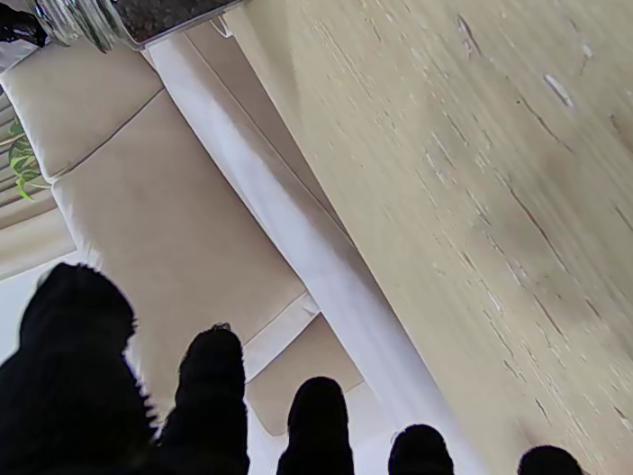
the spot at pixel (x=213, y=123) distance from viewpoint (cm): 69.8
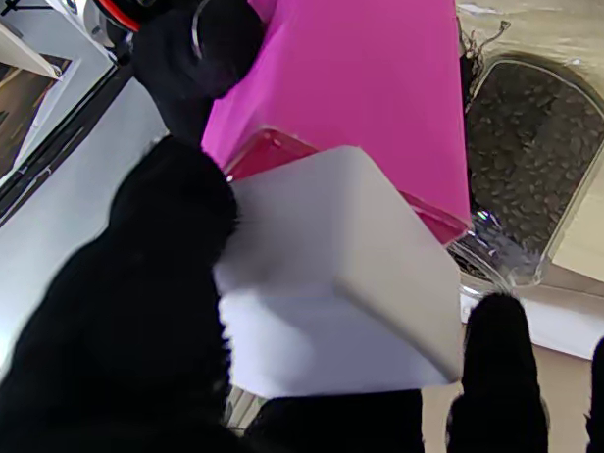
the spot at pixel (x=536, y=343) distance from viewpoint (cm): 62.1
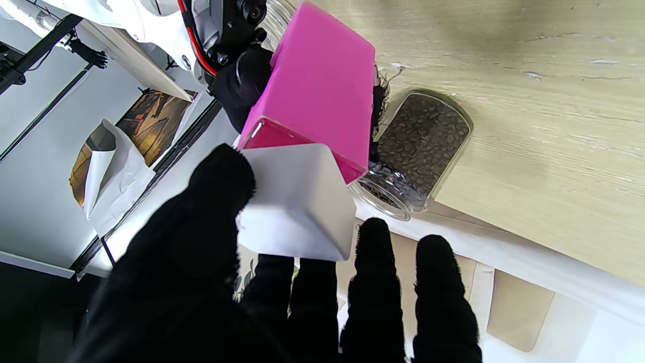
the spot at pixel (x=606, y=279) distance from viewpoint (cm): 43.2
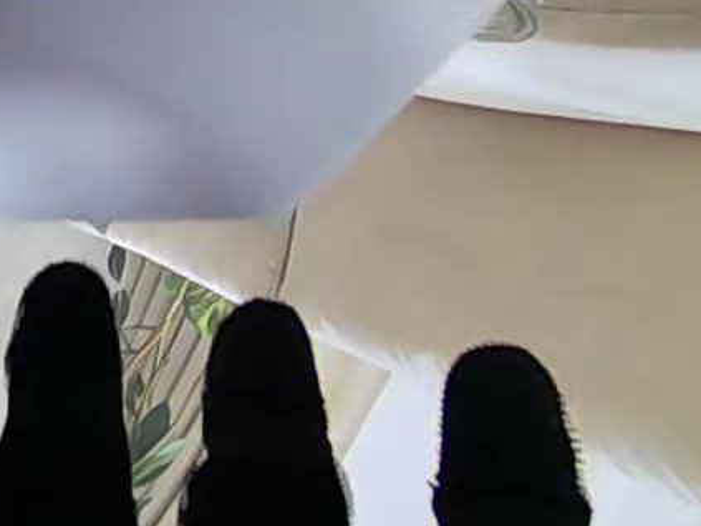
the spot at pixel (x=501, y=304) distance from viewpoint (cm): 66.5
